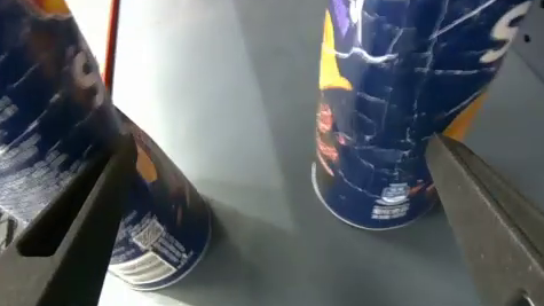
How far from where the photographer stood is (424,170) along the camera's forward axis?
0.489ft

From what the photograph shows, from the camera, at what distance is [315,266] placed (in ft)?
0.65

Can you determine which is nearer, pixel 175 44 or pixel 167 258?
pixel 167 258

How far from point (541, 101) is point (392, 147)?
16.1 centimetres

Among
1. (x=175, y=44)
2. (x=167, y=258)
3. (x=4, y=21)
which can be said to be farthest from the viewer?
(x=175, y=44)

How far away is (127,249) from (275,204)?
9.0cm

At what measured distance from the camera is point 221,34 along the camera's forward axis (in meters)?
0.31

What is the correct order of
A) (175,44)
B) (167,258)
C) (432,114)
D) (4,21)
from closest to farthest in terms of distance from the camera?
(4,21) < (432,114) < (167,258) < (175,44)

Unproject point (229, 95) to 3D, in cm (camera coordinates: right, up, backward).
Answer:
(-3.1, 4.1, -27.0)

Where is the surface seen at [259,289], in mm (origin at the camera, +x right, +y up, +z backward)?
(-7, -71, -195)

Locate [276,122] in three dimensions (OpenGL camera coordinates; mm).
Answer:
(3, 21, -252)

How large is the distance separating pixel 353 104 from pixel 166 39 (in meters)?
0.23

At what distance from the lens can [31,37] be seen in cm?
9.1

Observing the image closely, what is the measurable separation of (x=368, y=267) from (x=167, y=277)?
0.342 ft

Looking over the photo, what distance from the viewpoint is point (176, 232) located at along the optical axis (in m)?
0.18

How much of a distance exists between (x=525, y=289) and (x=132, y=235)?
0.440ft

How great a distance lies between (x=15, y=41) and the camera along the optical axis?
0.287 feet

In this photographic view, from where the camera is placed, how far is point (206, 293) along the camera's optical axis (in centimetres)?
19.6

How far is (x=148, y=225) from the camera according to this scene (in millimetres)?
159

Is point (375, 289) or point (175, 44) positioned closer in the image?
point (375, 289)

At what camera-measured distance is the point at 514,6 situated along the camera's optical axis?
9.7 cm

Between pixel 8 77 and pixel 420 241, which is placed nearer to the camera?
pixel 8 77

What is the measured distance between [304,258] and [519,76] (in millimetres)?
185
